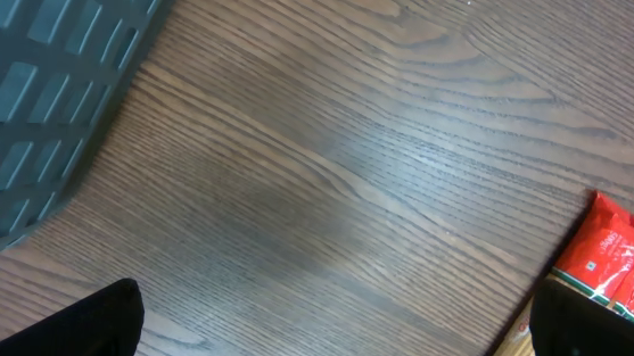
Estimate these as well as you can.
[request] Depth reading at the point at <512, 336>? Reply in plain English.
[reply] The camera is separated from the point at <512, 336> by 268 millimetres.
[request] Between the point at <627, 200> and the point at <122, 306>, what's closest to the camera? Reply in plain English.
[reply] The nearer to the camera, of the point at <627, 200> and the point at <122, 306>, is the point at <122, 306>.
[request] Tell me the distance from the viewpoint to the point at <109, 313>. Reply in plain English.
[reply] From the look of it, the point at <109, 313> is 82 millimetres from the camera.
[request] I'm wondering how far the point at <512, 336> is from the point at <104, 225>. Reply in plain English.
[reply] The straight-line distance between the point at <104, 225> and the point at <512, 336> is 311 millimetres.
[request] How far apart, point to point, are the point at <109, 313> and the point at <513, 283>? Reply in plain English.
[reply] As the crow flies, the point at <109, 313> to the point at <513, 283> is 282 millimetres.
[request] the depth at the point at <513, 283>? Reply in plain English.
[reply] From the lens, the point at <513, 283> is about 278 millimetres away.
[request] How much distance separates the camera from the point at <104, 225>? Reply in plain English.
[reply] In this image, the depth of the point at <104, 225> is roughly 276 millimetres.
